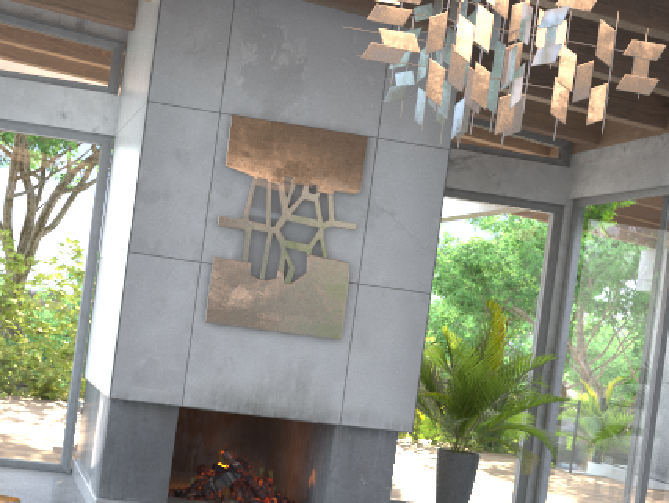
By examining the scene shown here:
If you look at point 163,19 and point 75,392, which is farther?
point 75,392

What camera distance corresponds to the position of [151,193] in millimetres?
8876

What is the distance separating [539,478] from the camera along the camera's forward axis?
11675mm

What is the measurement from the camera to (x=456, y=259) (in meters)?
11.7

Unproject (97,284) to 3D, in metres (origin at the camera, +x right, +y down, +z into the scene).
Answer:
(-1.83, 0.25, 10.66)

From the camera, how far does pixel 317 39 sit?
918 centimetres

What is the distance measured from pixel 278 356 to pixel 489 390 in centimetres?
191

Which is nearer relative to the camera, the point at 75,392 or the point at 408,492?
the point at 75,392

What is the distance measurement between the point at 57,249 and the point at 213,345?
7.92 ft

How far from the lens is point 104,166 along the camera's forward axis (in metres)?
10.9

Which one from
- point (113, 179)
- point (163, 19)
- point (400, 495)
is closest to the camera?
point (163, 19)

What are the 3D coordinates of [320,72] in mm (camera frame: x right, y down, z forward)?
(-98, -1162, 9184)

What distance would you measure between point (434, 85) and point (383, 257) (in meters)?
5.73

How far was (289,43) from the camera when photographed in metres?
9.13

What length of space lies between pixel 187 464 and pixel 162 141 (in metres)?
3.17

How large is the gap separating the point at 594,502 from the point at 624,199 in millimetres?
2341

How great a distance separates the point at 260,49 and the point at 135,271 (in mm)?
1656

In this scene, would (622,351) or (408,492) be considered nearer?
(622,351)

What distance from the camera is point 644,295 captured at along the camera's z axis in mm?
10405

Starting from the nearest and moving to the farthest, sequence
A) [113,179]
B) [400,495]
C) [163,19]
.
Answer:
[163,19] → [113,179] → [400,495]

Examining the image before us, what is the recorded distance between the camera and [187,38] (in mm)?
8965

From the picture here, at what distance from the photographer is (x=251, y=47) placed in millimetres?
9070

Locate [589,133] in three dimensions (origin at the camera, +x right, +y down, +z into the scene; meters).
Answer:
(2.03, -0.93, 11.36)
